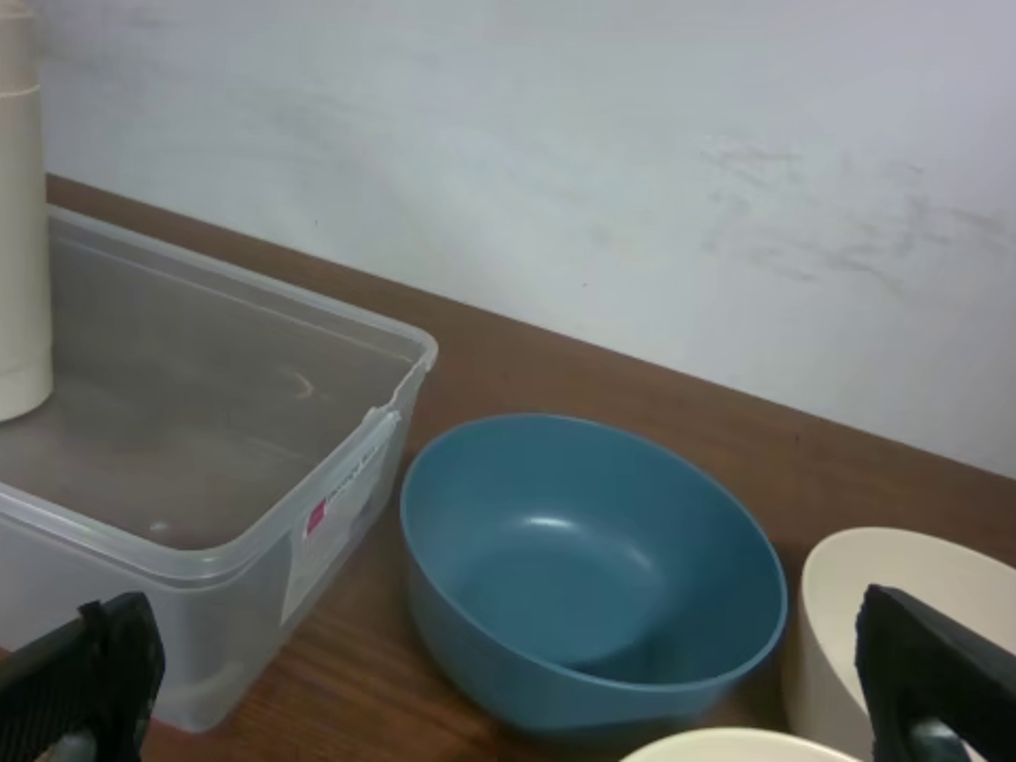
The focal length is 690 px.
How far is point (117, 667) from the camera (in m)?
0.085
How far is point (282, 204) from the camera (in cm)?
66.5
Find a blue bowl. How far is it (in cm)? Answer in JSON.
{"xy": [597, 600], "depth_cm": 34.7}
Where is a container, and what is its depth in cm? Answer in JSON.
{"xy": [185, 485], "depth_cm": 35.7}
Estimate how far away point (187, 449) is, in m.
0.380
